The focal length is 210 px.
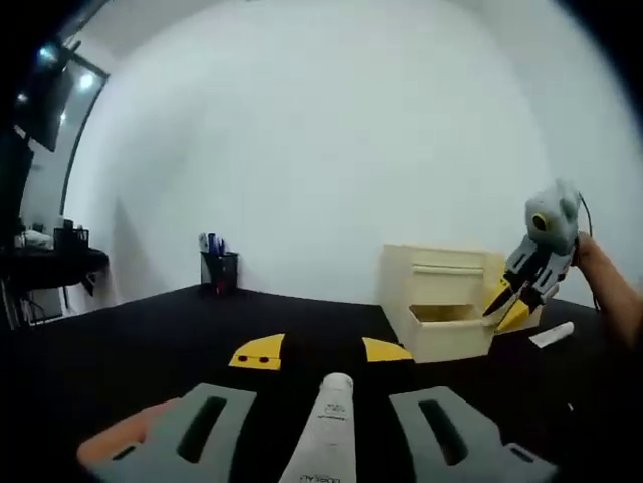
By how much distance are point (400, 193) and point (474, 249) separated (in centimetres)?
25.7

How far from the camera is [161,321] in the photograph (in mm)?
237

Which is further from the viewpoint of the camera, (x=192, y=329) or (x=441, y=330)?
(x=192, y=329)

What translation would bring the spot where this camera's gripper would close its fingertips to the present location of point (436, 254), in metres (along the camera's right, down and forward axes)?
(0.161, -0.033, 0.152)

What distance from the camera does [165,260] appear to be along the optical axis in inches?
21.54

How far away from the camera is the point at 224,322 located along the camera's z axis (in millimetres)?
296

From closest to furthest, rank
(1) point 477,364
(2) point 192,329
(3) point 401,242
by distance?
1. (1) point 477,364
2. (2) point 192,329
3. (3) point 401,242

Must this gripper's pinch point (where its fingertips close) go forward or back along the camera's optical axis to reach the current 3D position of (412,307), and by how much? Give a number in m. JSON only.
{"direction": "forward", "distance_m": 0.164}

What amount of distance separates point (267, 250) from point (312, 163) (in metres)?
0.242

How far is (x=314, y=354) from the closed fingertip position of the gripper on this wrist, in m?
0.150

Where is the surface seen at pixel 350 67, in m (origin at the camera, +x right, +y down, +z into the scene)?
(0.075, -0.535, 0.491)

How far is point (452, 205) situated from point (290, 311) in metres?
0.462

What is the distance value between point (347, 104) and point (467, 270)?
1.637 ft

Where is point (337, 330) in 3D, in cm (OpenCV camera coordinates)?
(1.8, 14.6, 32.9)

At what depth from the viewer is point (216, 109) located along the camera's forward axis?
53.0 centimetres

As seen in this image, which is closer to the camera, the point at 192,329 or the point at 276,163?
the point at 192,329

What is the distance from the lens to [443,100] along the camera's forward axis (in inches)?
18.20

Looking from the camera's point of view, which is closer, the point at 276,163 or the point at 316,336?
the point at 316,336

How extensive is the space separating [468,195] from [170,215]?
0.882m

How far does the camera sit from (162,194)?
0.548 m

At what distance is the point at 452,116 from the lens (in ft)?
1.514

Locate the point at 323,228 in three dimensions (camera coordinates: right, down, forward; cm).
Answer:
(-0.7, -3.1, 50.3)

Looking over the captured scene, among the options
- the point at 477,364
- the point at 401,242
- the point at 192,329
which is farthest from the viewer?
the point at 401,242

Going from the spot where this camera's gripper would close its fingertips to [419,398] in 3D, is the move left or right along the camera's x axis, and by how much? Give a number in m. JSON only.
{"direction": "right", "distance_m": 0.033}

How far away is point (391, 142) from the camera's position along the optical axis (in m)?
0.483

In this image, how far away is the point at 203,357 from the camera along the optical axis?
0.613 feet

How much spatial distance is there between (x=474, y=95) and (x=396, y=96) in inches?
12.06
